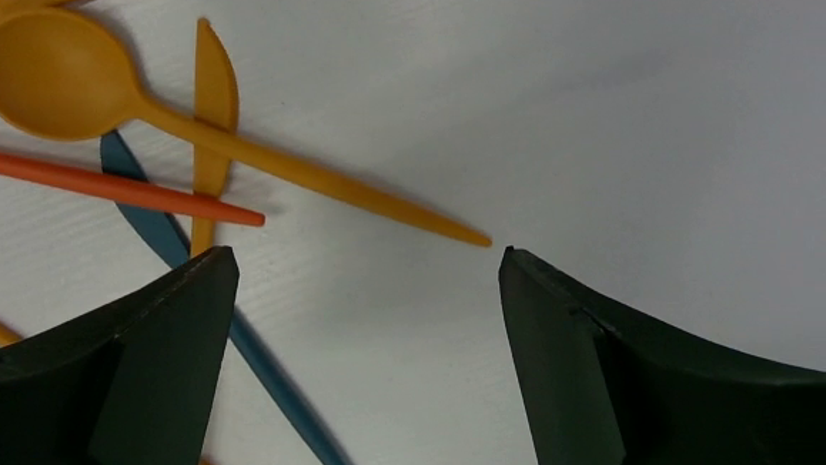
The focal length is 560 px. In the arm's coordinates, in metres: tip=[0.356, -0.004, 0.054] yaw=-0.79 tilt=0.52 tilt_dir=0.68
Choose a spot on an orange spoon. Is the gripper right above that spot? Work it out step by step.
Orange spoon: pixel (62, 77)
Spot straight below the gripper: (358, 196)
Offset right in the picture ≈ -0.091 m
Offset up in the picture ≈ 0.044 m
Picture right, in the arm's axes = (cos(yaw), sin(yaw)) = (cos(-0.79), sin(-0.79)) = (0.704, -0.710)
Picture up, in the arm's axes = (-sin(yaw), cos(yaw)) = (0.710, 0.704)
Move = offset right * picture right + offset up * picture up = -0.091 * (0.704, -0.710) + 0.044 * (0.710, 0.704) = (-0.033, 0.096) m
New position = tip + move = (0.356, -0.004) + (-0.033, 0.096) = (0.323, 0.092) m
Length of the move = sqrt((-0.033)^2 + 0.096^2) = 0.102 m
Lined up (within 0.02 m)? 0.102 >= 0.02, so no
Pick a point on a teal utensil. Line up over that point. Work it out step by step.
Teal utensil: pixel (280, 390)
Spot straight below the gripper: (358, 196)
Offset right in the picture ≈ -0.033 m
Offset up in the picture ≈ -0.081 m
Picture right, in the arm's axes = (cos(yaw), sin(yaw)) = (cos(-0.79), sin(-0.79)) = (0.704, -0.710)
Picture up, in the arm's axes = (-sin(yaw), cos(yaw)) = (0.710, 0.704)
Move = offset right * picture right + offset up * picture up = -0.033 * (0.704, -0.710) + (-0.081) * (0.710, 0.704) = (-0.081, -0.034) m
New position = tip + move = (0.356, -0.004) + (-0.081, -0.034) = (0.275, -0.038) m
Length of the move = sqrt((-0.081)^2 + (-0.034)^2) = 0.088 m
Lined up before the move (within 0.02 m)? 0.088 >= 0.02, so no
